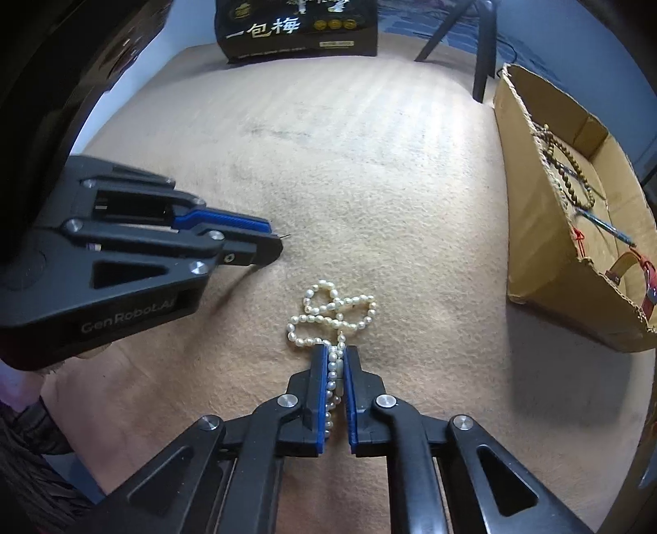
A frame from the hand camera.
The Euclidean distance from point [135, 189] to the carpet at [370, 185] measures 14 cm.
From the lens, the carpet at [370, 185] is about 15 cm away.
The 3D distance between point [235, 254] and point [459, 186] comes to 15 cm.
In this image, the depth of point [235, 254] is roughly 11 cm.
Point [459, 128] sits 17 cm from the camera.
